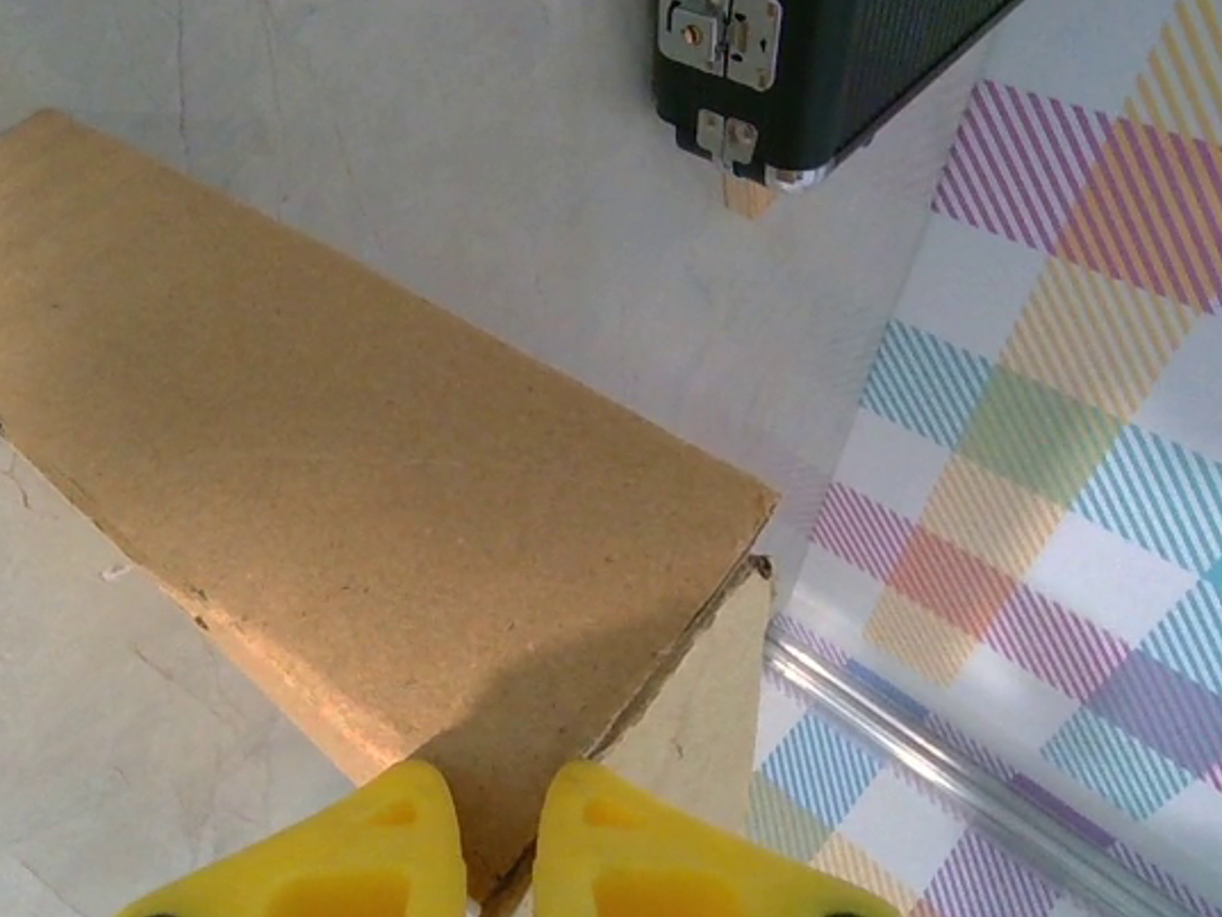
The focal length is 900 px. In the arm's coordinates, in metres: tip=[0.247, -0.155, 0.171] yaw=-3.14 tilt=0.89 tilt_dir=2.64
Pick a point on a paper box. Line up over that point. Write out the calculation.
Paper box: pixel (301, 458)
Spot straight below the gripper: (315, 653)
Gap right in the image: about 0.016 m
Gap up in the image: about 0.008 m
Image right, in the arm's axes = (cos(yaw), sin(yaw)) = (cos(-3.14), sin(-3.14)) = (-1.000, -0.002)
Image up, in the arm's axes = (-sin(yaw), cos(yaw)) = (0.002, -1.000)
Move = gap right * image right + gap up * image up = 0.016 * (-1.000, -0.002) + 0.008 * (0.002, -1.000) = (-0.016, -0.008) m
Goal = tip + move = (0.247, -0.155) + (-0.016, -0.008) = (0.231, -0.163) m
Length of the move = sqrt((-0.016)^2 + (-0.008)^2) = 0.018 m
Lined up before moving (within 0.02 m)? 0.018 < 0.02, so yes
